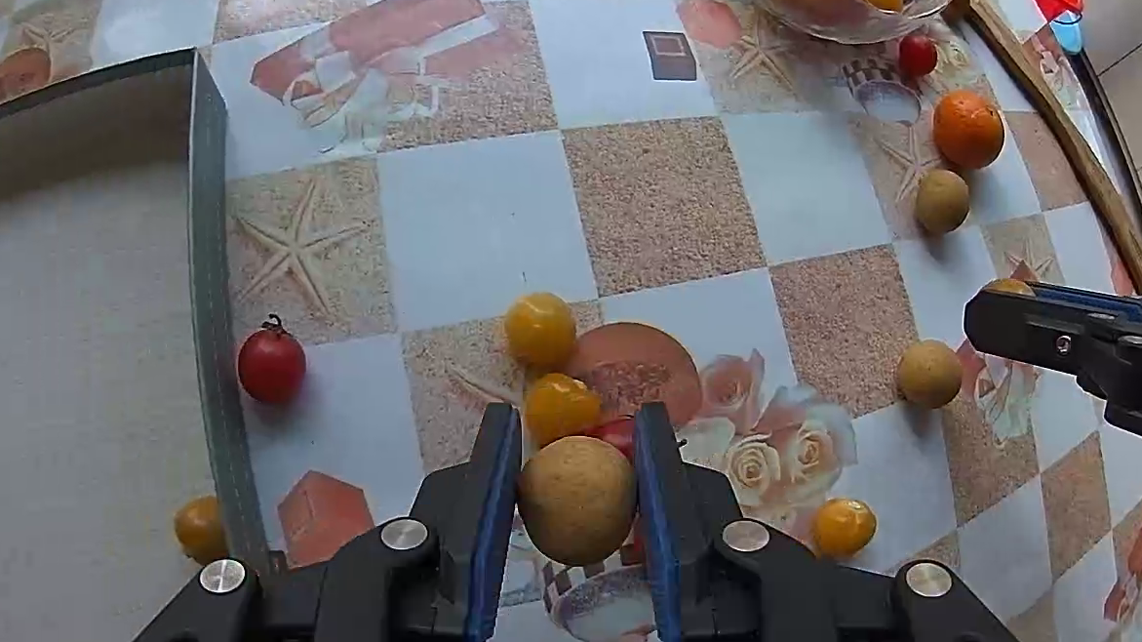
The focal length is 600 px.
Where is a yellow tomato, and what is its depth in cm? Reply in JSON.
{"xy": [541, 328], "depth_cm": 17.7}
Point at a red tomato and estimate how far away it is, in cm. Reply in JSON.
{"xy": [270, 363], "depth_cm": 15.7}
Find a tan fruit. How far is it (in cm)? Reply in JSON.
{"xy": [579, 482], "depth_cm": 9.9}
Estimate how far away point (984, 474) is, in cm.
20.9
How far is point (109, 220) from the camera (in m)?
0.169
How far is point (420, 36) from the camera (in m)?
0.217
